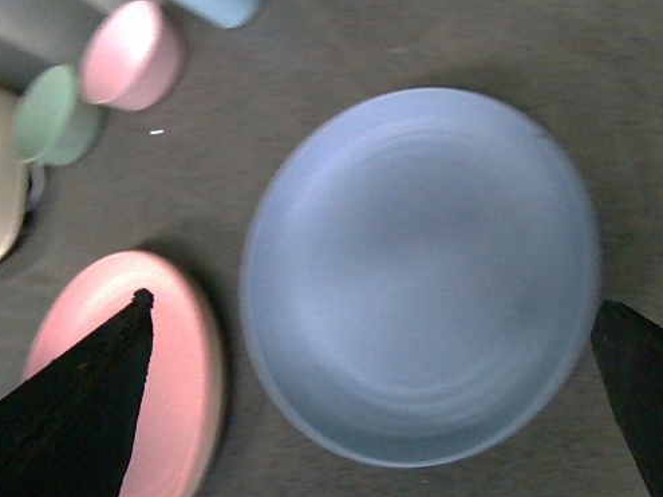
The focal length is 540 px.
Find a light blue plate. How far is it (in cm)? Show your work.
Pixel: (418, 271)
Edges: (419, 89), (419, 466)
Apparent size = 466 - 89 = 377 px
Physical size ~ 21.9 cm
Distance from the camera = focal length * physical size / apparent size = 540 * 21.9 / 377 = 31.4 cm
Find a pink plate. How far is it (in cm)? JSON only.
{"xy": [169, 363], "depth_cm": 40.8}
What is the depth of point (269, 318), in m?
0.357
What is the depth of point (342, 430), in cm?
30.7
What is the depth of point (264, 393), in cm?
36.5
